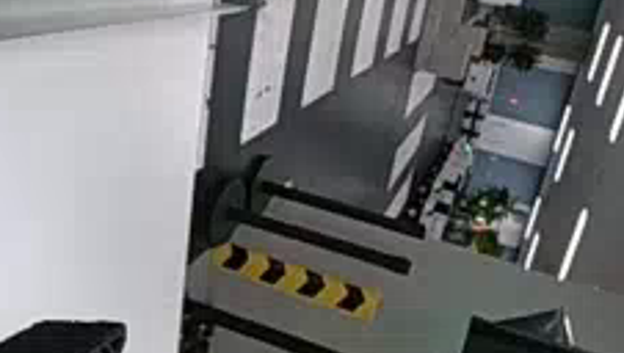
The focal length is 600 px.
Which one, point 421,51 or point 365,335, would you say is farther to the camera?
point 421,51

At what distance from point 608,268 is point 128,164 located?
22.248 feet

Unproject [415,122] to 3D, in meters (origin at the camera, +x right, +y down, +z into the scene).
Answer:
(1.397, -0.726, 7.942)

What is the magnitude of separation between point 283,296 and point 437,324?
2.361 ft

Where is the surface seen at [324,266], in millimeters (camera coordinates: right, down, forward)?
(65, 428, 2898)

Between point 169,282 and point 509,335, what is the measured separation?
129.5 centimetres

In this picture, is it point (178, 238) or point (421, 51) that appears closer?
point (178, 238)

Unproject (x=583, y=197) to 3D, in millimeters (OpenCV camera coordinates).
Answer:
(4226, 322, 9039)

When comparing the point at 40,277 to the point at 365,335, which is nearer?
the point at 40,277

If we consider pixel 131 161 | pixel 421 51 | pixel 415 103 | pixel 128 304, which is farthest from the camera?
pixel 415 103

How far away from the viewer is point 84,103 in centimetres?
52.3

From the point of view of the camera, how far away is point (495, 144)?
1586.3cm

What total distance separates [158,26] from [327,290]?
220.7 cm

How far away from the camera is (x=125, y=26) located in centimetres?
48.5

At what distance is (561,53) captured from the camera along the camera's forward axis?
14522 mm

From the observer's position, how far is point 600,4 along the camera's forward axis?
45.335 feet

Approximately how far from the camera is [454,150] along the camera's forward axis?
12.859 metres

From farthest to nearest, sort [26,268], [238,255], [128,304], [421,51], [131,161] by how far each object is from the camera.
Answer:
[421,51] > [238,255] > [128,304] > [131,161] > [26,268]

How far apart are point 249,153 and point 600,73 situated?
1019.5 cm

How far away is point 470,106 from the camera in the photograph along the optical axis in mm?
15319

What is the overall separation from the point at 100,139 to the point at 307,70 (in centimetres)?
286.1

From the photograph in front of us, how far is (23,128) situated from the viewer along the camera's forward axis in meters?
0.469

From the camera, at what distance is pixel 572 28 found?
46.966ft
